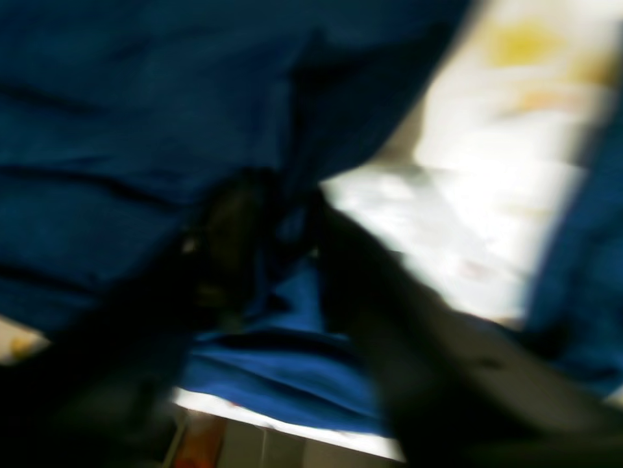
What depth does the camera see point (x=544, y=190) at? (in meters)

0.123 meters

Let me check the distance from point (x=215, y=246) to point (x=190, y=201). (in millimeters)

47 millimeters

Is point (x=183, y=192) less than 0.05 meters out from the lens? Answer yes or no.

No

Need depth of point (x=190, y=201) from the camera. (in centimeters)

12.1 centimeters

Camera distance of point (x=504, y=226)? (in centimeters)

13.1 centimeters

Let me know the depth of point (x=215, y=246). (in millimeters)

81 millimeters

